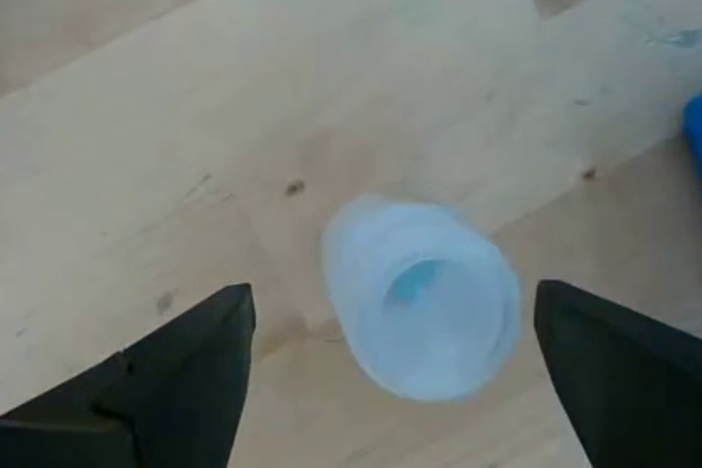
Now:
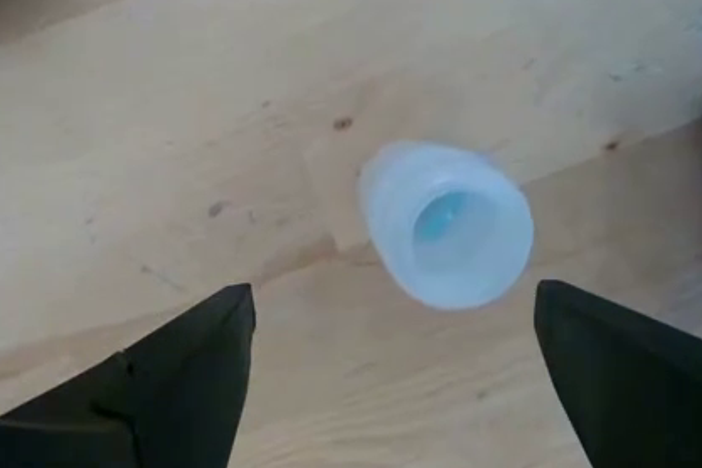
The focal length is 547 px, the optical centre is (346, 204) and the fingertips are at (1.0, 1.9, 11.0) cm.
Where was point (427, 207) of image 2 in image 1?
[393, 279]
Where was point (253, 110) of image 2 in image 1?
[192, 186]
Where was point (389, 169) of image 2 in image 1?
[350, 234]
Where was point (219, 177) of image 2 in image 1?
[164, 265]
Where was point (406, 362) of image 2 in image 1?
[401, 444]
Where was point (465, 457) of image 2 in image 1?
out of view
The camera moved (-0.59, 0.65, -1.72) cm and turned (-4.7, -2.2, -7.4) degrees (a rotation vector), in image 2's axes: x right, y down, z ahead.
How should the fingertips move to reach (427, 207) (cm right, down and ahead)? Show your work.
In image 1: (393, 279)
Lens distortion: small
Without the rotation = (393, 279) rotated by (4.7, 2.2, 7.4) degrees = (407, 241)
Shift in y = 241 − 207 = 34 px
Pixels from centre = 241 − 204 = 37 px
Depth = (focal length × move down − pixels from centre × move ahead) ÷ shift = (547 × 0.65 − 37 × (-1.72)) ÷ 34 = (355.55 − (-63.64)) ÷ 34 = 419.19 ÷ 34 = 12.3 cm
Right of the camera = (x − centre x) × depth ÷ focal length = (427 − 346) × 12.3 ÷ 547 = 1.8 cm
Down from the camera = (y − centre y) × depth ÷ focal length = (207 − 204) × 12.3 ÷ 547 = 0.1 cm
From the fingertips = (right, down, depth) − fingertips = (1.8, 0.1, 12.3) − (1.0, 1.9, 11.0) = (0.8, -1.8, 1.3) cm
Between the fingers? no
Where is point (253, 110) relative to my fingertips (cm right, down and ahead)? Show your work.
In image 1: (192, 186)
Lens distortion: small
Without the rotation = (192, 186) rotated by (4.7, 2.2, 7.4) degrees = (220, 123)
Shift in x = 220 − 253 = -33 px
Pixels from centre = 220 − 346 = -126 px
Depth = (focal length × move right − pixels from centre × move ahead) ÷ shift = (547 × (-0.59) − (-126) × (-1.72)) ÷ (-33) = (-322.73 − 216.72) ÷ (-33) = -539.45 ÷ (-33) = 16.3 cm
Right of the camera = (x − centre x) × depth ÷ focal length = (253 − 346) × 16.3 ÷ 547 = -2.8 cm
Down from the camera = (y − centre y) × depth ÷ focal length = (110 − 204) × 16.3 ÷ 547 = -2.8 cm
From the fingertips = (right, down, depth) − fingertips = (-2.8, -2.8, 16.3) − (1.0, 1.9, 11.0) = (-3.8, -4.7, 5.3) cm
Between the fingers? no
